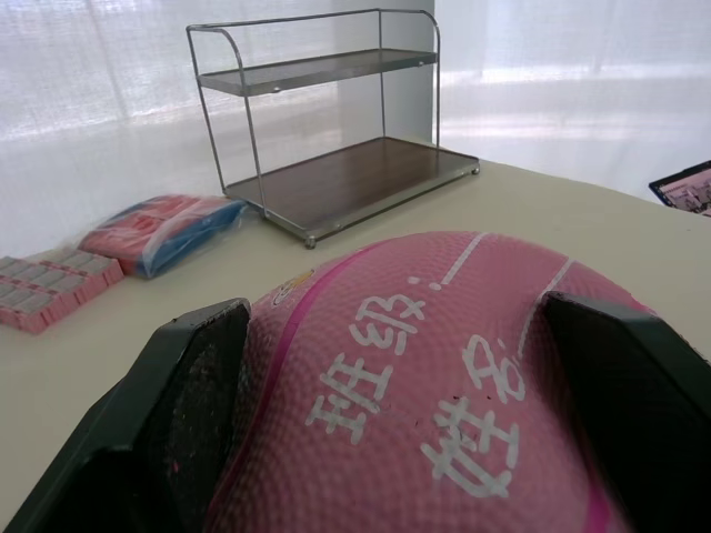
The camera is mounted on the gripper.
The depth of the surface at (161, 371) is 64 mm.
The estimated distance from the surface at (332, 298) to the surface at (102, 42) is 638 mm.
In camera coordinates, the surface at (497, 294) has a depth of 98 mm.
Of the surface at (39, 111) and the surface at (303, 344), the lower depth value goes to the surface at (303, 344).
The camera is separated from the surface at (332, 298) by 93 mm.
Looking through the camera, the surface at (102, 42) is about 557 mm away.
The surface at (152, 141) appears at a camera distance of 630 mm.
